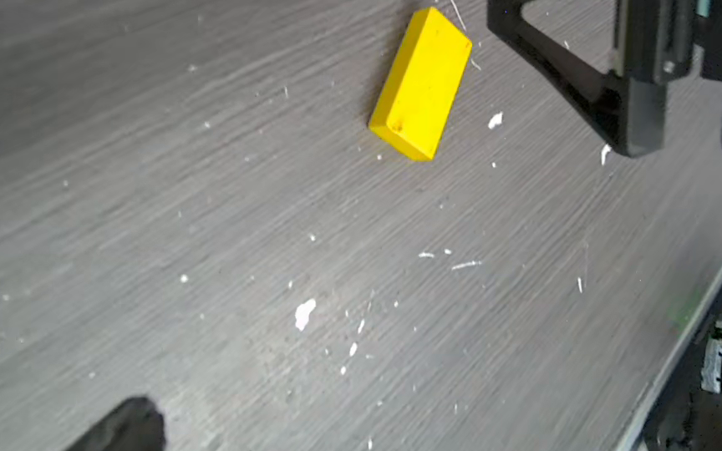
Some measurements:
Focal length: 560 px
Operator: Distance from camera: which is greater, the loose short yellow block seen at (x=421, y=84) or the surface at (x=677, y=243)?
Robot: surface at (x=677, y=243)
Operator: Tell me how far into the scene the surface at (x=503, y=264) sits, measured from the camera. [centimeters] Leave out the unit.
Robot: 30.0
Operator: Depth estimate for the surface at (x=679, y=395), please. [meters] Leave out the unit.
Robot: 0.390
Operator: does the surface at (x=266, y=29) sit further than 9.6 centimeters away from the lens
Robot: yes
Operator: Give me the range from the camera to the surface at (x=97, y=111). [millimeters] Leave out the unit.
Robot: 186
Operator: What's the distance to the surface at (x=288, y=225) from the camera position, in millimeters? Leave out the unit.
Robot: 228
